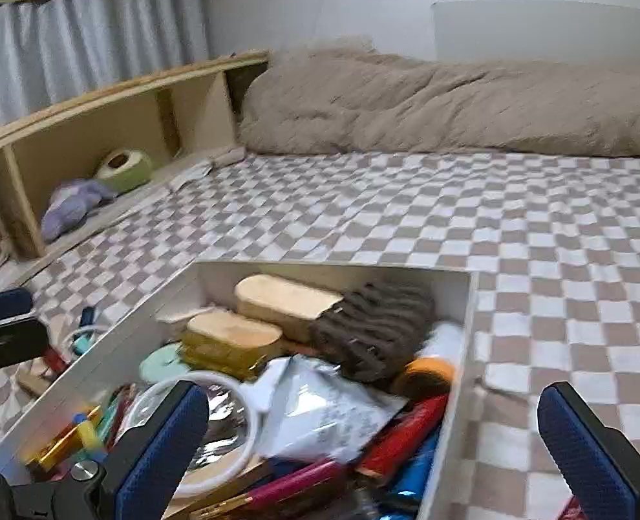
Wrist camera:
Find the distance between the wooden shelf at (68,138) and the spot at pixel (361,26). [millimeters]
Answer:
About 962 millimeters.
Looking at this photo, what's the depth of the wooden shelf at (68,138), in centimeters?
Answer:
Its depth is about 90.4 centimeters.
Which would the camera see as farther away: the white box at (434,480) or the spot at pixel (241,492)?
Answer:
That would be the spot at pixel (241,492).
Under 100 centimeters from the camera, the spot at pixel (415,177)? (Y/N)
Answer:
Y
